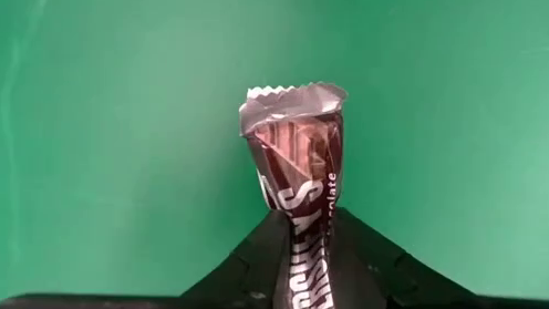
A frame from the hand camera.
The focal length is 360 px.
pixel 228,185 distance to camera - 13.3 centimeters
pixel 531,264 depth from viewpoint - 14.1 centimeters
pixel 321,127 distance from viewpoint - 9.7 centimeters
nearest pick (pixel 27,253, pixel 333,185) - pixel 333,185
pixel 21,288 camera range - 13.0 centimeters
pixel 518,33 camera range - 13.6 centimeters
